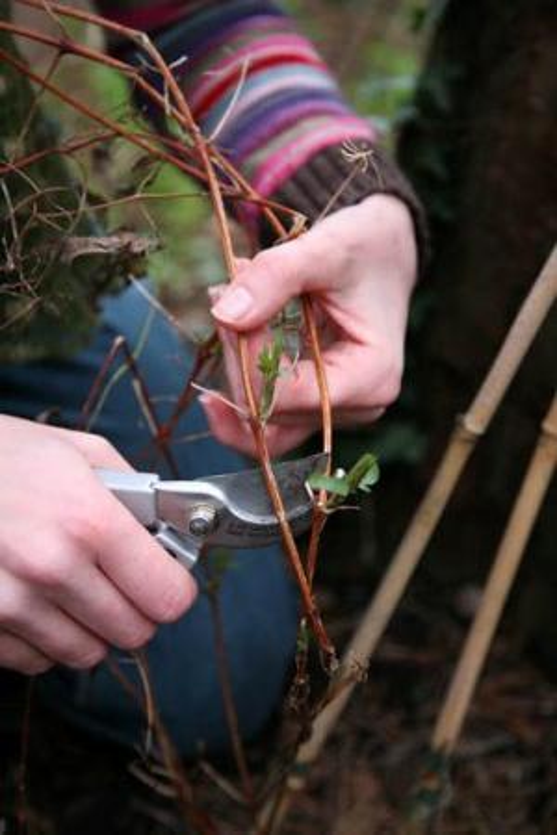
Q1. How much is the distance from the metal blade at pixel (x=259, y=500) to the pruning shears at pixel (x=216, y=505)?
A1. 0.02 m

Q2. Verify: the spot at pixel (x=309, y=143) has smaller depth from the camera than the spot at pixel (x=99, y=566).
A2. No

Q3. What's the camera depth reading for the metal blade at pixel (x=259, y=500)?
A3. 0.63 m

Q4. Checking: how far is the spot at pixel (x=210, y=511) from the spot at pixel (x=123, y=494)?
A4. 0.04 m

Q5. distance from camera to the pruning shears at pixel (x=216, y=505)?
A5. 0.62 m

